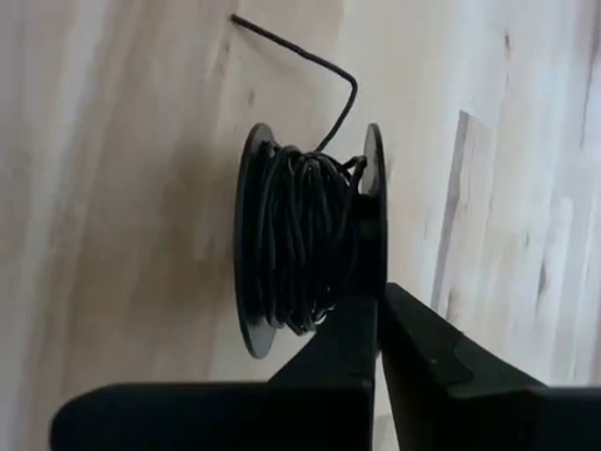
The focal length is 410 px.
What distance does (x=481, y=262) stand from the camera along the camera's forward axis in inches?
9.30

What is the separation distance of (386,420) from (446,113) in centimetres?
15.9

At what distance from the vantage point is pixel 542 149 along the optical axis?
0.903 feet

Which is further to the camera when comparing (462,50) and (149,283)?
(462,50)

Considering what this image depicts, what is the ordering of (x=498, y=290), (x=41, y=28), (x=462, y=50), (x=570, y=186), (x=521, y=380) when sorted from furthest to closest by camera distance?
(x=570, y=186) > (x=498, y=290) > (x=462, y=50) > (x=41, y=28) > (x=521, y=380)

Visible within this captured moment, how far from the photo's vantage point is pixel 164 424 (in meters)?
0.037

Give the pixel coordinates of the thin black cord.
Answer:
(298,238)

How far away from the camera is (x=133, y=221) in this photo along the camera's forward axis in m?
0.125

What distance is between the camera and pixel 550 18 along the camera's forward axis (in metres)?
0.271

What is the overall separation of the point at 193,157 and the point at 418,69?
0.400 feet

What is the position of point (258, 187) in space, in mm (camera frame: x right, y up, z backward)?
(-10, 10, -104)

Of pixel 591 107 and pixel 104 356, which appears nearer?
pixel 104 356

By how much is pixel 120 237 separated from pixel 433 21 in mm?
176

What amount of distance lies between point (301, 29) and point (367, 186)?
0.261ft

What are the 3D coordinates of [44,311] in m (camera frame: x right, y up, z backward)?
(-0.068, -0.023, -0.114)

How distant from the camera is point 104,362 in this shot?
12.3cm

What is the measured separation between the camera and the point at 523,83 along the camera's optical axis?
25.4 centimetres

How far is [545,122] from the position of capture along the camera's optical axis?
275mm
